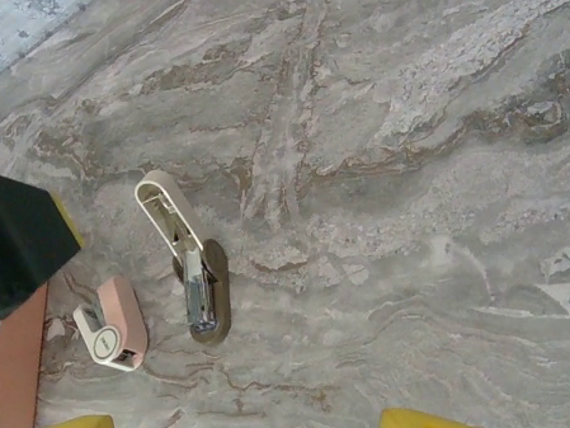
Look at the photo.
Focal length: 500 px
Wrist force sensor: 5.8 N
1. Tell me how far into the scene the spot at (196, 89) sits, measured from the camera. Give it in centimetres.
42.7 cm.
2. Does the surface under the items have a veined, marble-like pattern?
Yes, it's a grey surface with marble-like veining.
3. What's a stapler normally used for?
It's used to fasten sheets of paper together with staples.
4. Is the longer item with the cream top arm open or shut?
Open
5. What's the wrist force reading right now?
5.8 N
